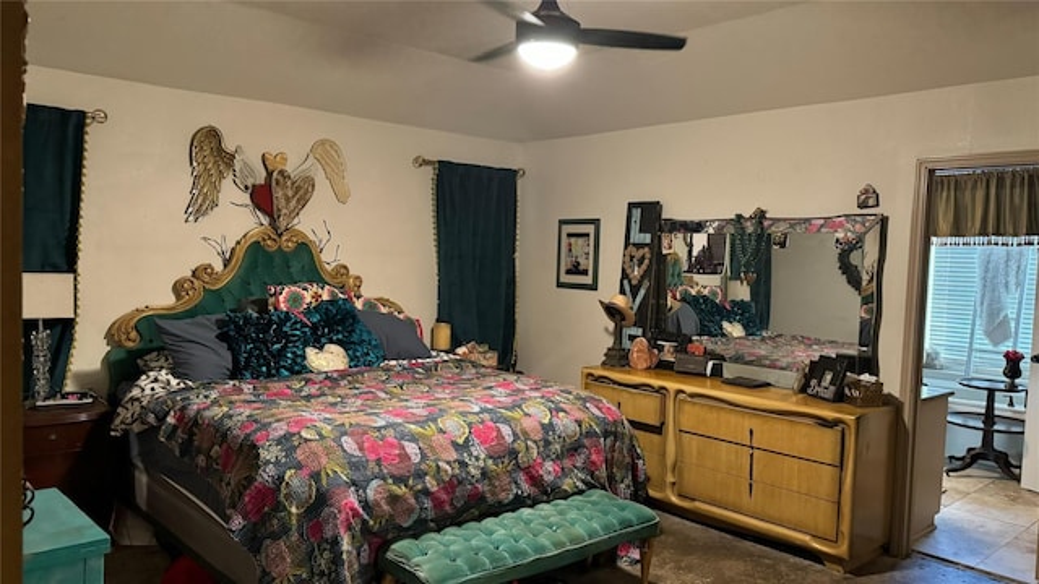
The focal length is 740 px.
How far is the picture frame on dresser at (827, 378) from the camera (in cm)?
378.1
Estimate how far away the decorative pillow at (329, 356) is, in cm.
394.1
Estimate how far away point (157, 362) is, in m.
3.86
